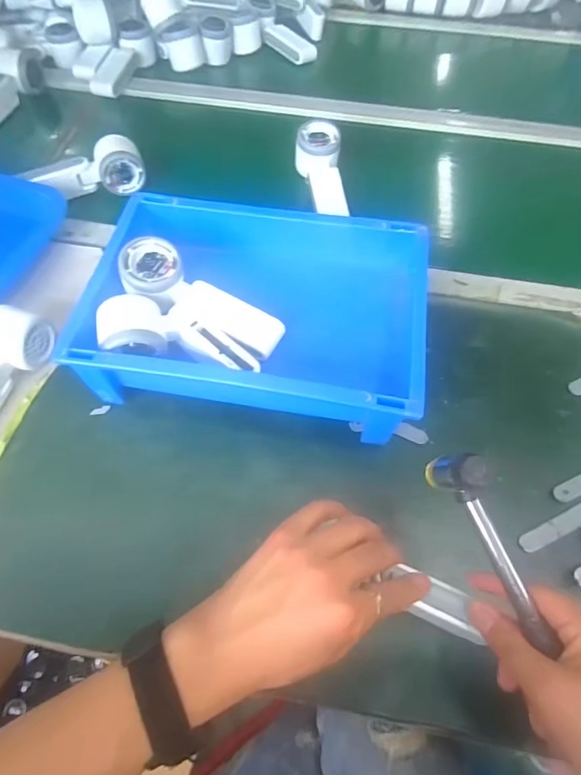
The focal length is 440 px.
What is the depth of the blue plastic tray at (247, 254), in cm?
43.2
